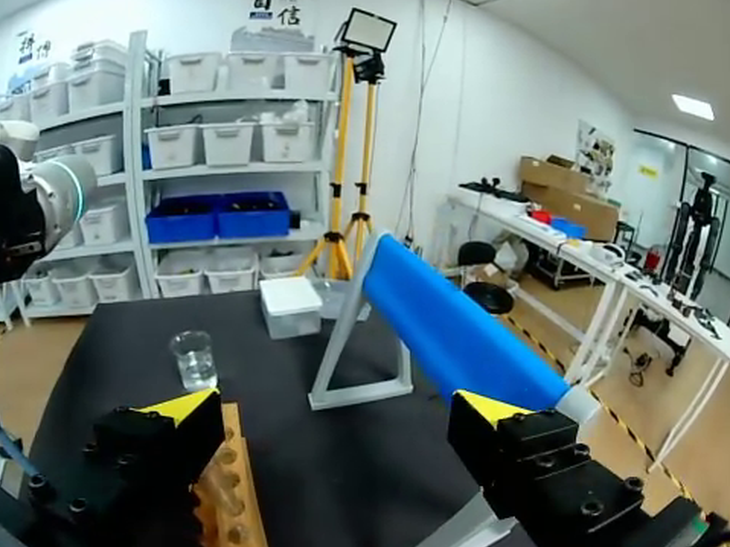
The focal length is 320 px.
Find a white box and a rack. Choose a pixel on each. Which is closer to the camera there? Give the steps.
White box: at (290, 308), depth ≈ 59.1 cm
Rack: at (238, 527), depth ≈ 20.8 cm
Compare the depths: 20.8 < 59.1
Closer: rack
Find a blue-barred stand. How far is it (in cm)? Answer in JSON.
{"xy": [454, 328], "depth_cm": 22.5}
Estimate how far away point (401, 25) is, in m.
1.923
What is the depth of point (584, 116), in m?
2.791
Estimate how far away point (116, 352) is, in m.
0.509
